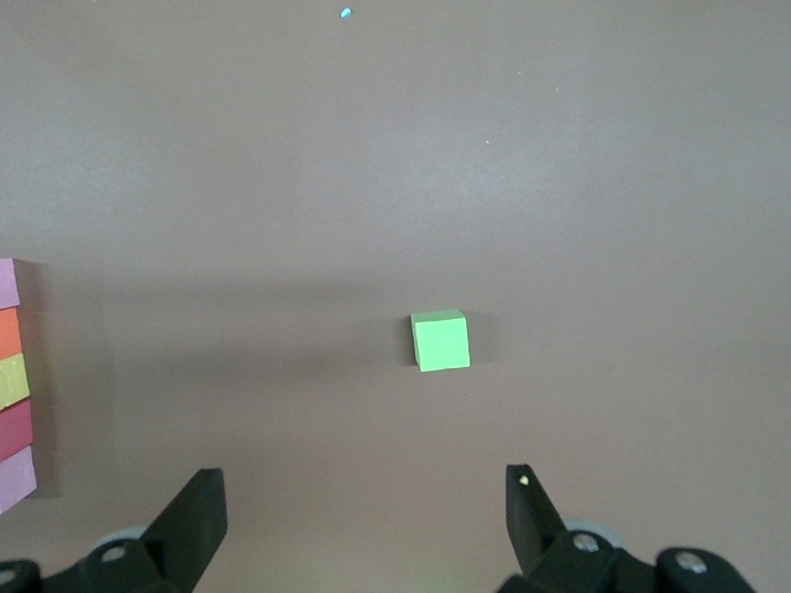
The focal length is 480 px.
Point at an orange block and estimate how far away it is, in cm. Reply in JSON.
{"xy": [9, 321], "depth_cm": 58.7}
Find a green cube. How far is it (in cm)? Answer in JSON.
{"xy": [440, 330], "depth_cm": 55.7}
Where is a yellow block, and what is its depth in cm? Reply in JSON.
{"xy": [15, 389], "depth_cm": 59.7}
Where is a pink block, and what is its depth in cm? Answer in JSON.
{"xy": [15, 419], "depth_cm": 59.7}
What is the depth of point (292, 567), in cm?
66.7
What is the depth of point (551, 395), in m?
0.633
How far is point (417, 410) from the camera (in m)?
0.633
